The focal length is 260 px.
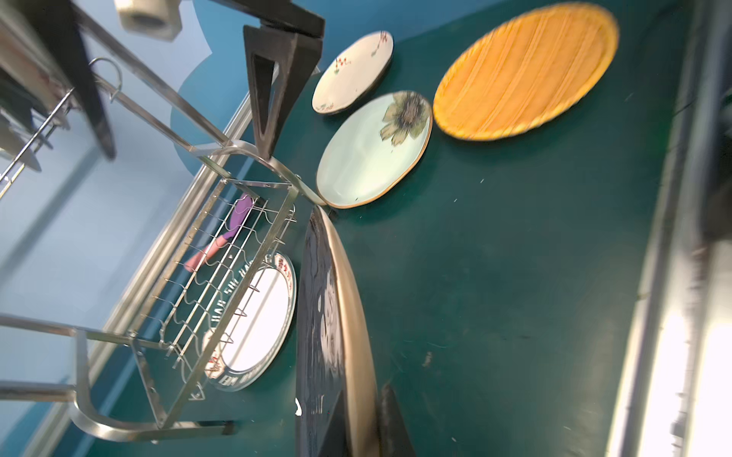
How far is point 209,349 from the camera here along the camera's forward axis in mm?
291

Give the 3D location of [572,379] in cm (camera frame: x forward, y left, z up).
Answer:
(18.3, -15.2, -8.3)

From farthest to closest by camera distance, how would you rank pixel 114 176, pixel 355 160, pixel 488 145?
pixel 114 176
pixel 355 160
pixel 488 145

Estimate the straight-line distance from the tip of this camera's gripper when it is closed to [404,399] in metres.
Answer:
0.16

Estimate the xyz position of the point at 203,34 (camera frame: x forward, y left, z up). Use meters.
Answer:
(0.549, 0.334, 0.439)

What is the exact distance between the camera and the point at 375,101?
427mm

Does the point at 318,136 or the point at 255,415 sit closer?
the point at 255,415

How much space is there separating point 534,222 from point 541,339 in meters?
0.10

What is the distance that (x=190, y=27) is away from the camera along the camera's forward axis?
1.741ft

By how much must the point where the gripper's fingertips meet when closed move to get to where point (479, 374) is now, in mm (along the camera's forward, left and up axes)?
(119, -100, -43)

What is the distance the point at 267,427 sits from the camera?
0.30m

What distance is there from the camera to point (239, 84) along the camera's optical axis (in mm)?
612

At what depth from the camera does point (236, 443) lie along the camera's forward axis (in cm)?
32.1

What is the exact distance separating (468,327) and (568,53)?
29.5 centimetres

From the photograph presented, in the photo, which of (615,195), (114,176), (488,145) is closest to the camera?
(615,195)

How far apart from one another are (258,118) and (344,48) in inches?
24.45

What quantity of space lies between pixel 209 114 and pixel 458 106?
0.54m

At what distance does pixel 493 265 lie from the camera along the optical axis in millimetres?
241

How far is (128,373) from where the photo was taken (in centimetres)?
54.7

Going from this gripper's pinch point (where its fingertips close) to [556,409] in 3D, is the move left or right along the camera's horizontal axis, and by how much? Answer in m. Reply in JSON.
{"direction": "right", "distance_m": 0.140}

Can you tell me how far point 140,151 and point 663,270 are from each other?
751mm

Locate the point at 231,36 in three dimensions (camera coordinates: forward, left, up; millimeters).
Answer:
(585, 292, 464)

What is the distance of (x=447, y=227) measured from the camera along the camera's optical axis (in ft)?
0.92

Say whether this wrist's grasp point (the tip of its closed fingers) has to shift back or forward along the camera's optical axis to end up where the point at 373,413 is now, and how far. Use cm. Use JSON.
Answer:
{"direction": "back", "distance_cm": 1.8}

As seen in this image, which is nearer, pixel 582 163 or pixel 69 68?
pixel 69 68

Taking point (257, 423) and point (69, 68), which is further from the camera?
point (257, 423)

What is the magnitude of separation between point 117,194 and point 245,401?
453 millimetres
